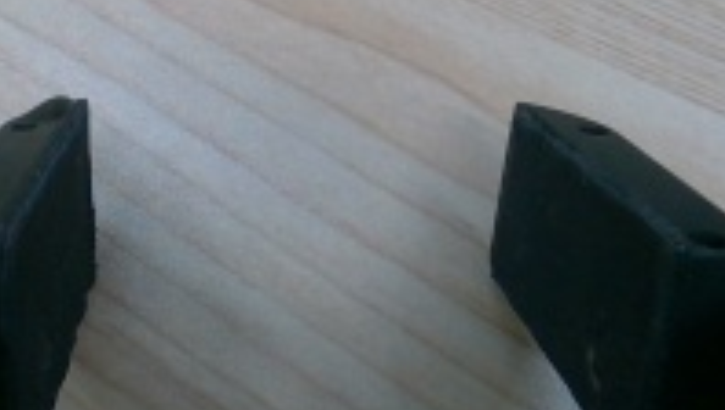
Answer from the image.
The distance from the camera to pixel (675,210) is 3 inches.
Straight-line distance, pixel (181,140) to pixel (518,247): 2 inches.
Measured from the camera, pixel (518,247) is 4 inches away.
In camera coordinates, pixel (71,298) has a depth of 3 inches.
Comparing pixel (635,327) with pixel (254,353), the nearer to the camera is pixel (635,327).
A straight line from pixel (254,353) to pixel (675,210) would be 2 inches long.
Along the camera's viewing axis, pixel (371,111) is 5 inches out.
